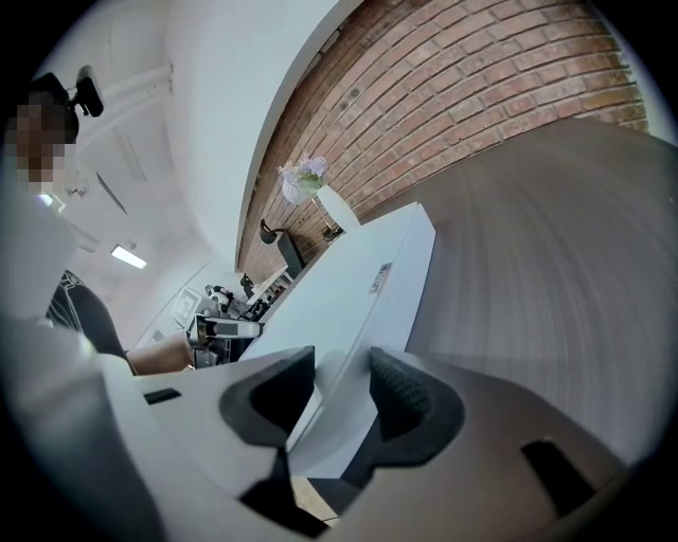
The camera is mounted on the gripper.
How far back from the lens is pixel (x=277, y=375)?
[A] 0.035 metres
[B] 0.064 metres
[B] 0.064 metres
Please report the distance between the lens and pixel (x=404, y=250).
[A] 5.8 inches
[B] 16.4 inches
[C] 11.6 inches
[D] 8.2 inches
[A] 5.8 inches
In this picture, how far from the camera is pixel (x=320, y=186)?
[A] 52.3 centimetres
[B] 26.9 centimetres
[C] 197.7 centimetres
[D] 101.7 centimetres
[A] 52.3 centimetres
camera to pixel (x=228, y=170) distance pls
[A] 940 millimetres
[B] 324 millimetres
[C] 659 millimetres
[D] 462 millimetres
[A] 940 millimetres
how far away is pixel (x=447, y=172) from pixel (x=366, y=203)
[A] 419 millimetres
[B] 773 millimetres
[A] 419 millimetres
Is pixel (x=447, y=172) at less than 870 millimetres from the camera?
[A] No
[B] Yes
[B] Yes
